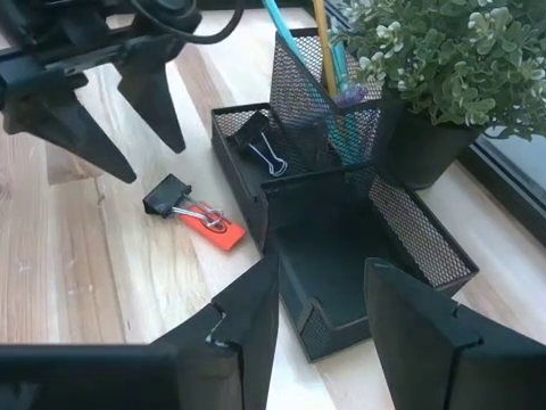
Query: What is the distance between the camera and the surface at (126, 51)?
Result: Approximately 25.5 cm.
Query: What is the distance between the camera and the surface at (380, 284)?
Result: Approximately 8.9 cm.
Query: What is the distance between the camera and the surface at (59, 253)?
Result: Approximately 24.7 cm.
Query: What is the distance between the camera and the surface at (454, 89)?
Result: Approximately 20.6 cm.
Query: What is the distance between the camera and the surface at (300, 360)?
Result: Approximately 21.8 cm.
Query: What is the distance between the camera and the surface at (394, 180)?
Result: Approximately 26.3 cm.
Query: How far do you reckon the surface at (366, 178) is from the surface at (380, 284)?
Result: Estimated: 19.5 cm.
